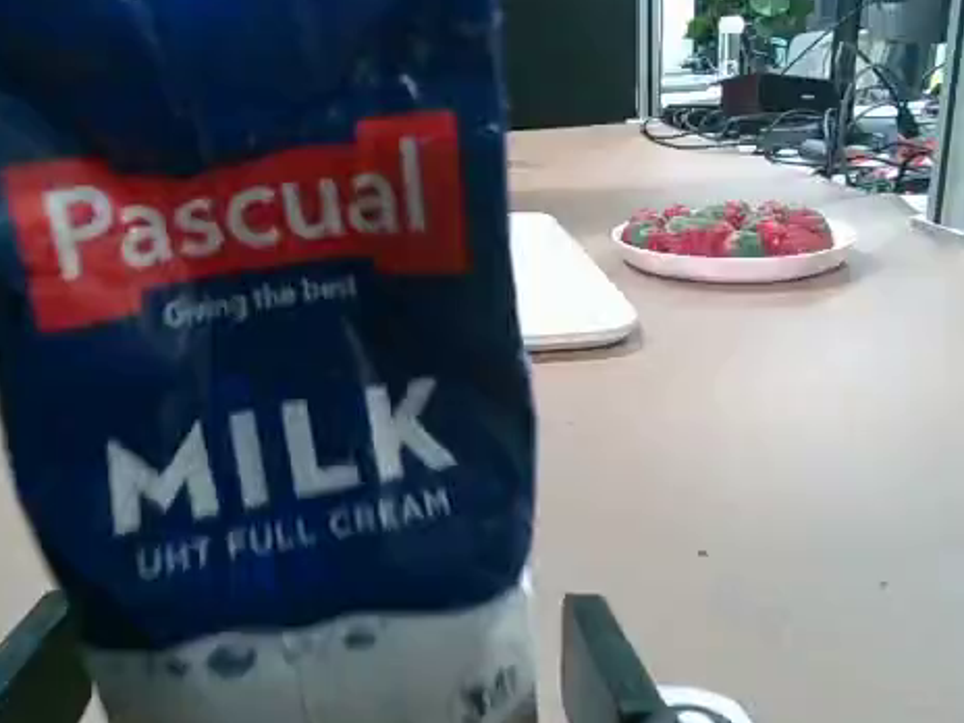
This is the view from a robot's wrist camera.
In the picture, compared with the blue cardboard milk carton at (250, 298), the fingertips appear lower.
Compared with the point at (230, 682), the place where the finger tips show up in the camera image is higher.
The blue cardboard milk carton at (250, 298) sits 8.1 cm from the gripper's fingertips.
